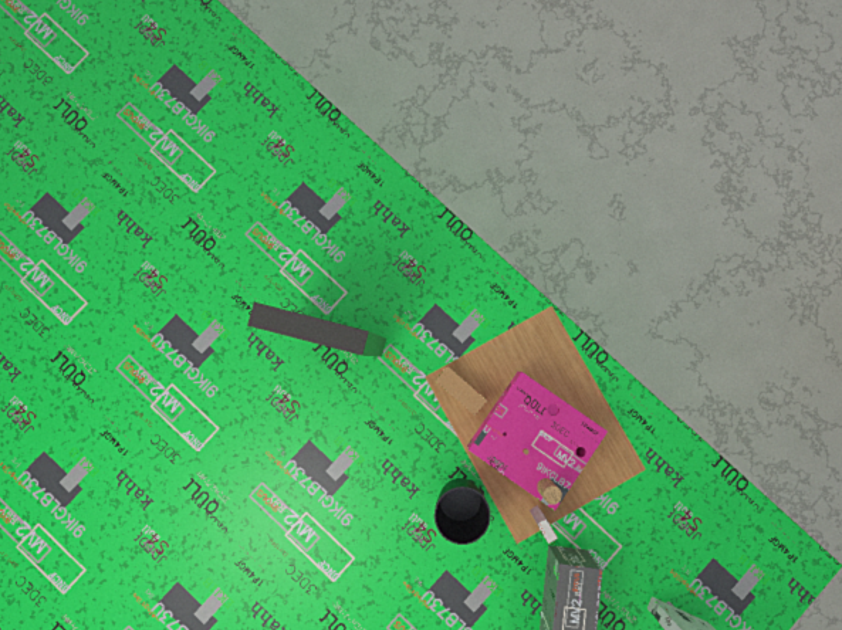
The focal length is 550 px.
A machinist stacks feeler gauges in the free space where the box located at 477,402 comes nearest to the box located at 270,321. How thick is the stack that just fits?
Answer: Approx. 8 cm
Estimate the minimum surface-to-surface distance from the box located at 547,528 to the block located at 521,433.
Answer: Approx. 1 cm
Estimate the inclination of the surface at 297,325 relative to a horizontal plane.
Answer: Approx. 0°
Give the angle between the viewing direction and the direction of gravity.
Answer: Approx. 5°
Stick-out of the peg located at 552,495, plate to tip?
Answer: Approx. 5 cm
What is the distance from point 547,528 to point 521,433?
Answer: Approx. 12 cm
